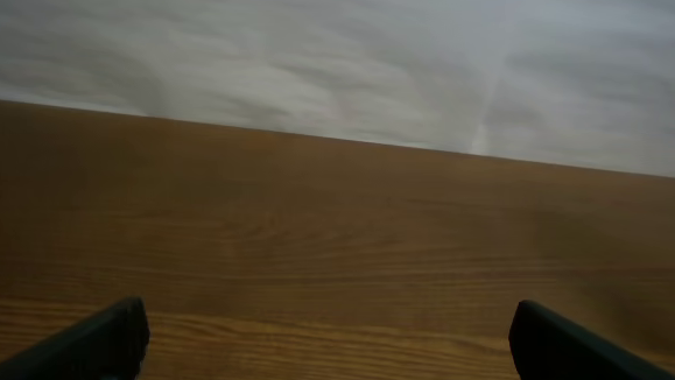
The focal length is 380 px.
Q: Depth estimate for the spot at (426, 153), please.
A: About 65.0 cm.
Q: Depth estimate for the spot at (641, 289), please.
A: About 41.0 cm.
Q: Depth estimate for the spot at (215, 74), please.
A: About 59.5 cm.
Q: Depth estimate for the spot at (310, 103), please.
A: About 62.4 cm.
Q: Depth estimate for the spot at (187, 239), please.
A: About 38.1 cm.
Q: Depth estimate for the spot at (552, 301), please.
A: About 37.4 cm.
